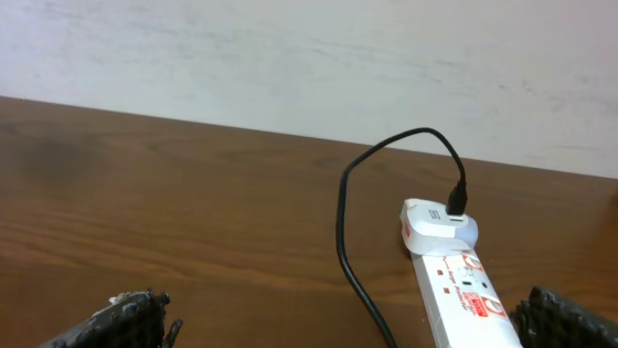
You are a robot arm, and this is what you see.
If you pan a magnifier downward starting at the photo's top edge, which of the charger at (457, 200) or the socket at (461, 295) does it pass over first?
The charger
On a centred gripper, which side is a bumper pad against the charger at (457, 200) least needed, left or right?
Left
Suppose the gripper picks items starting from the bottom of the frame and working up. Which of the white adapter at (434, 222) or the socket at (461, 295) does it pick first?
The socket
To protect a centred gripper from the charger at (457, 200), on which side should a bumper pad go, left or right?
Right
